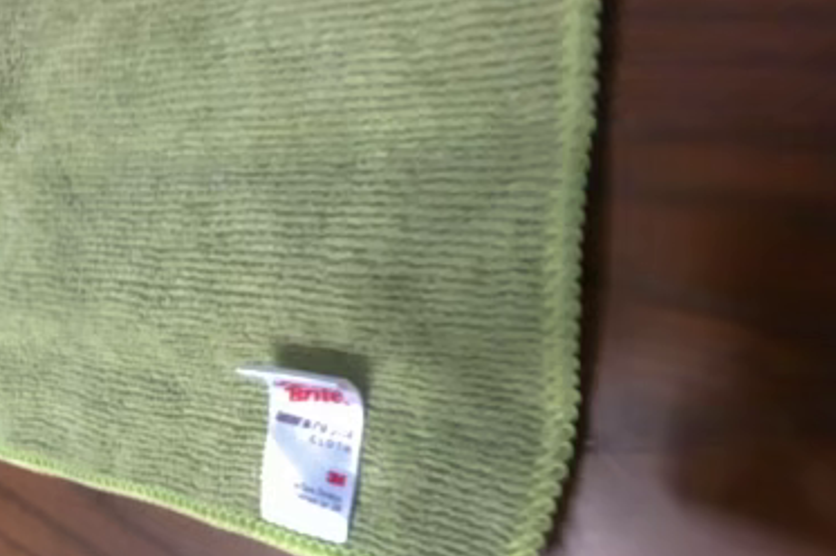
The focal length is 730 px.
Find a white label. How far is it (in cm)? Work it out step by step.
Location: (314, 402)
Edge pixels: (300, 373), (300, 530)
Span in pixels = 530 − 373 = 157 px
True span ≈ 3.2 cm
Depth = focal length × true span / span in pixels = 730 × 3.2 / 157 = 14.9 cm
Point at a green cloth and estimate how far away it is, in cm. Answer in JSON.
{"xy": [81, 189], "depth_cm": 15.9}
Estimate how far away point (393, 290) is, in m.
0.125
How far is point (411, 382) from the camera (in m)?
0.128
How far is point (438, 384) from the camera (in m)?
0.126
